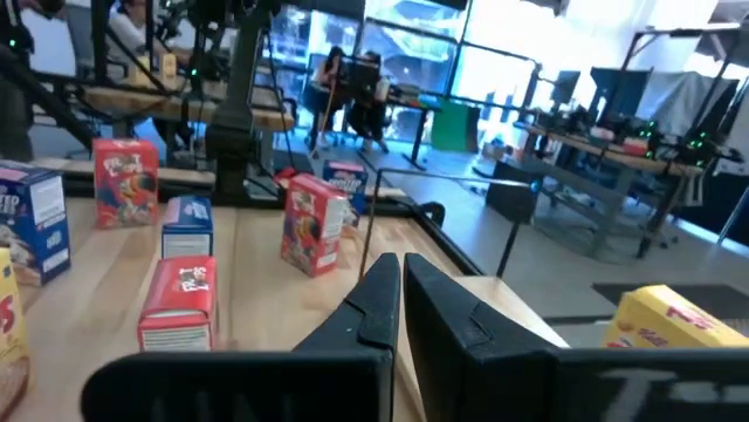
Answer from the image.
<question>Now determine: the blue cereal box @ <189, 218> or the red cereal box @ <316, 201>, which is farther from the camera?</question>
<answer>red cereal box</answer>
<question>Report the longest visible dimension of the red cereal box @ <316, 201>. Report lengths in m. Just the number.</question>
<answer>0.127</answer>
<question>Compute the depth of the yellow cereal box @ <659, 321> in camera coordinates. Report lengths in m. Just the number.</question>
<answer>0.248</answer>
